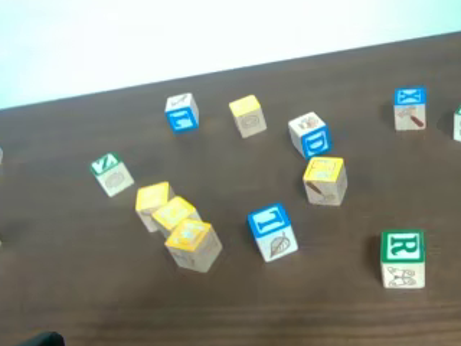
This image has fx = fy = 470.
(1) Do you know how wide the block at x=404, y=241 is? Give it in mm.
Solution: 30mm
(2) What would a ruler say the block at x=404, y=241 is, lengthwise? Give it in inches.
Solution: 1.6in
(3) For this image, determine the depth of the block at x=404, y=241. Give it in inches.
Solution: 13.3in
